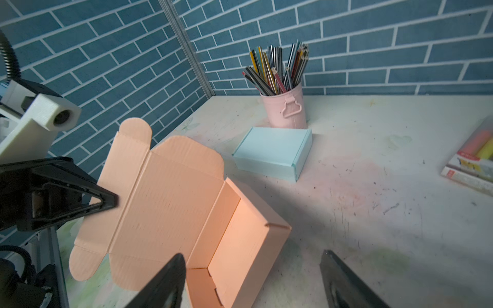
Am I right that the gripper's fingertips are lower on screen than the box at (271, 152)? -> Yes.
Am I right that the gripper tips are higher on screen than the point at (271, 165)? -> No.
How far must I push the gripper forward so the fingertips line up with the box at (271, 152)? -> 0.270 metres.
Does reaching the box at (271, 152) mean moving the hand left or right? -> Right.
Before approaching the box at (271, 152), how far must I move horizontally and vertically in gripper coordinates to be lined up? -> 0.047 metres right and 0.061 metres down.
